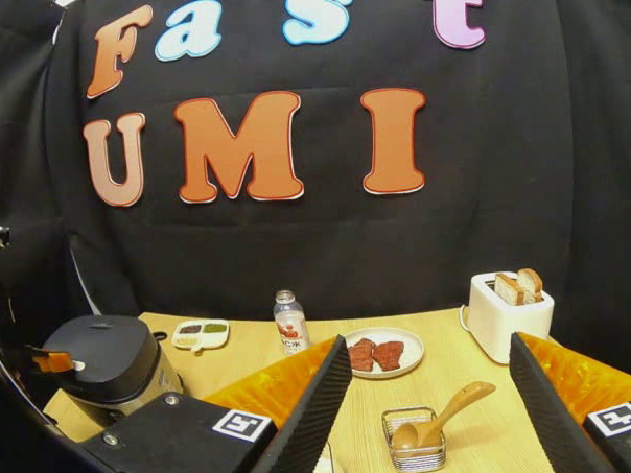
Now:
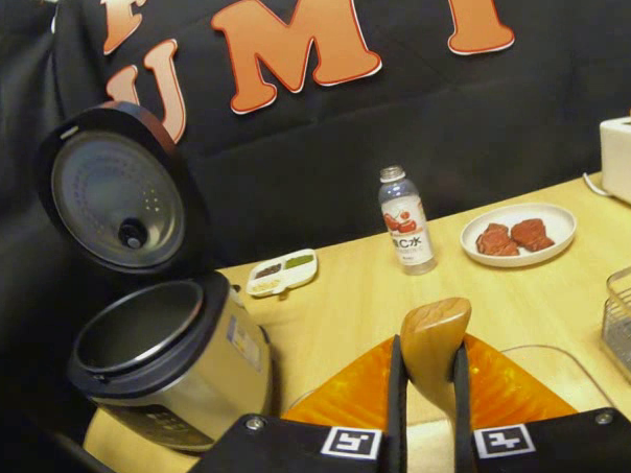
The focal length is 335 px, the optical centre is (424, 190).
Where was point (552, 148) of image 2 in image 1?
[439, 279]
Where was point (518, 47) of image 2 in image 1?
[426, 191]
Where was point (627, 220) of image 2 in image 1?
[471, 357]
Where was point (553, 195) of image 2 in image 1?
[427, 321]
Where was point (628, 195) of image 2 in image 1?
[478, 338]
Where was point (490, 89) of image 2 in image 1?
[392, 222]
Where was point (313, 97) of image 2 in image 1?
[245, 206]
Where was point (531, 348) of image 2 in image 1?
[343, 439]
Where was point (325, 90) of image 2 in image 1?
[255, 202]
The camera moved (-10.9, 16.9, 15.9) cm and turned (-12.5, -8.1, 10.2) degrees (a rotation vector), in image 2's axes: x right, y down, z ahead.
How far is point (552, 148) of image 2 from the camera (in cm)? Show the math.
Same point in image 1: (439, 279)
Lens distortion: too large to triangulate
Depth by eye ~ 77.4 cm
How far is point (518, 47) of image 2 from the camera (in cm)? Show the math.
Same point in image 1: (426, 191)
Lens distortion: too large to triangulate
Depth by eye ~ 68.9 cm
